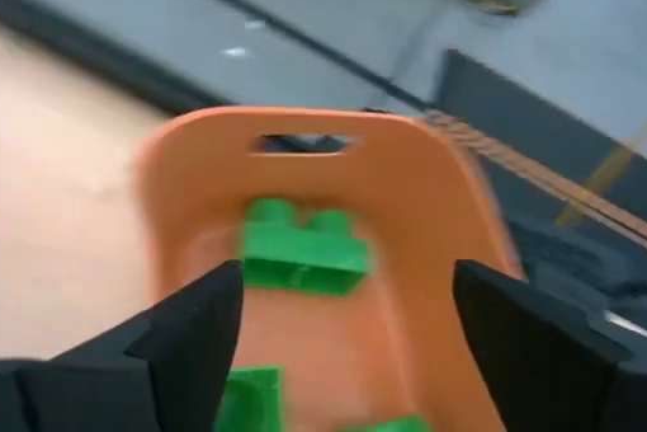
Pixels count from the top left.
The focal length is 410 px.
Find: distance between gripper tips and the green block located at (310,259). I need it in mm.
Approximately 79 mm
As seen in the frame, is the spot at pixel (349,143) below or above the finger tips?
Above
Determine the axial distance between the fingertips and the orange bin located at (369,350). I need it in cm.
Approximately 7.1 cm
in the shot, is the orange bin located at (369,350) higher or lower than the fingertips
Lower
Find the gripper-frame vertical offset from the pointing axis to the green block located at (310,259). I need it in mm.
33 mm down
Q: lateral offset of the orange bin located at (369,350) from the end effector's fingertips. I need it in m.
0.020 m to the right
